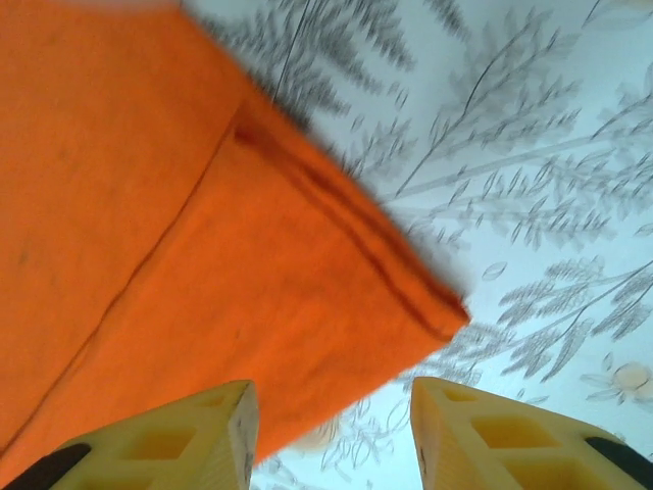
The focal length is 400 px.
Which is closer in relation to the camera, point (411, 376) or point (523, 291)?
point (523, 291)

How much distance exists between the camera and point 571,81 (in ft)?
0.39

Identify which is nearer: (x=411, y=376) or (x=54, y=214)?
(x=411, y=376)

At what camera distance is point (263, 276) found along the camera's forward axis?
0.547 ft

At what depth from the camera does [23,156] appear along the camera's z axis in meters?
0.18

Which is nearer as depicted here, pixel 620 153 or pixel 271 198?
pixel 620 153

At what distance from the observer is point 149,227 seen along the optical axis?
6.87 inches

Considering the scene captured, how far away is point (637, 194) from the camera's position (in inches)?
4.81

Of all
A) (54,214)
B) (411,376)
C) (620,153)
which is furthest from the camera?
(54,214)

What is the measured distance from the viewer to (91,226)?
18.2cm

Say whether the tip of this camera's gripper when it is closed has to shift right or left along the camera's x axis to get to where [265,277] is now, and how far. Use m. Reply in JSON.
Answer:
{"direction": "left", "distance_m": 0.028}

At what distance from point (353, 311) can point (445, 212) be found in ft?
0.17

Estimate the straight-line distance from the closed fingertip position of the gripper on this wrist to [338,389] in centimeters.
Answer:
8.4

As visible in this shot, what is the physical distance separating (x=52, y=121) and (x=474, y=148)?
6.80 inches

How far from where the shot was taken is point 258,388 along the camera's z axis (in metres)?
0.19

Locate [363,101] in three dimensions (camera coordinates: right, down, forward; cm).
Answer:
(1.2, -4.9, 13.5)

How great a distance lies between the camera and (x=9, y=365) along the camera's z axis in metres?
0.23

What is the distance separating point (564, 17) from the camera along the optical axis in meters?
0.11

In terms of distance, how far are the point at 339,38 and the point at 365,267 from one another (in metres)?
0.08

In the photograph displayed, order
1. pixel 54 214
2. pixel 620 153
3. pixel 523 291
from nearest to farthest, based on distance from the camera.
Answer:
1. pixel 620 153
2. pixel 523 291
3. pixel 54 214

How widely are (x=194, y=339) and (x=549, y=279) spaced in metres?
0.15

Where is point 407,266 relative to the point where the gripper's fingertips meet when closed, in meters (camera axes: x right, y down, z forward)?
(0.028, -0.027, 0.054)

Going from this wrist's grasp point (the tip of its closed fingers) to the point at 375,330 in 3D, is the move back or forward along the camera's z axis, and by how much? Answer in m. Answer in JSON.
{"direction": "forward", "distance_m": 0.066}

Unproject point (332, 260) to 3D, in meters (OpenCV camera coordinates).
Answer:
(0.001, 0.006, 0.156)

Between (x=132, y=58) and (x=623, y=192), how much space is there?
0.586 ft

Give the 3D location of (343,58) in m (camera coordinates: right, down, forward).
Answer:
(0.005, -0.062, 0.133)

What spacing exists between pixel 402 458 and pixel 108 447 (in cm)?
15.0
